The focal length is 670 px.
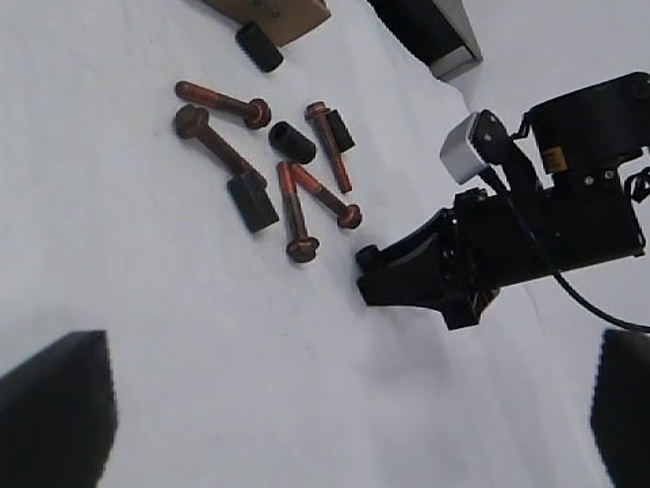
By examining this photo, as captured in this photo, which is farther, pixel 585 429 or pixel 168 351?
pixel 585 429

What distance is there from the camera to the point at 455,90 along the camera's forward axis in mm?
982

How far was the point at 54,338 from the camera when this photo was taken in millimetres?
245

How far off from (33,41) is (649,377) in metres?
0.280

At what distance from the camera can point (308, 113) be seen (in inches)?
19.68

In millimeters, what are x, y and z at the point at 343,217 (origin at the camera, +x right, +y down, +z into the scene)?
(13, -19, 469)

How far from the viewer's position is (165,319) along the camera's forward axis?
294 mm

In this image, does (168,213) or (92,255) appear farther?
(168,213)

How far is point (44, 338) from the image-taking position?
24.1 centimetres

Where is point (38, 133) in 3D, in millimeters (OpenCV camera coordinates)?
(-116, -45, 274)

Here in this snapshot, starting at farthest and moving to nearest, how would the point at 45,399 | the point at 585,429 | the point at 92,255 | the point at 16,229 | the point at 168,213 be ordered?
1. the point at 585,429
2. the point at 168,213
3. the point at 92,255
4. the point at 16,229
5. the point at 45,399

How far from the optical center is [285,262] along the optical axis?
0.393 m

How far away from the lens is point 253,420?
0.316 m

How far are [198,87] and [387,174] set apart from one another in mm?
261

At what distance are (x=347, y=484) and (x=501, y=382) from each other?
31.2 cm

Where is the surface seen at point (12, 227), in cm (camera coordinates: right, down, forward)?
(-11.3, -0.6, 24.7)

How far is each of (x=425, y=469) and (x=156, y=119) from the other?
27.3 centimetres

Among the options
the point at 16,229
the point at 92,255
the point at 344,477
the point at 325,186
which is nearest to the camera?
the point at 16,229

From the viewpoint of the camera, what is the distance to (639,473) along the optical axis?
0.344ft

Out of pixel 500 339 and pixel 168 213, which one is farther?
pixel 500 339

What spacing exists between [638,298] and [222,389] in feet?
2.148

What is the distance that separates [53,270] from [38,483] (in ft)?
0.558

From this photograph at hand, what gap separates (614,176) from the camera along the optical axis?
1.202ft
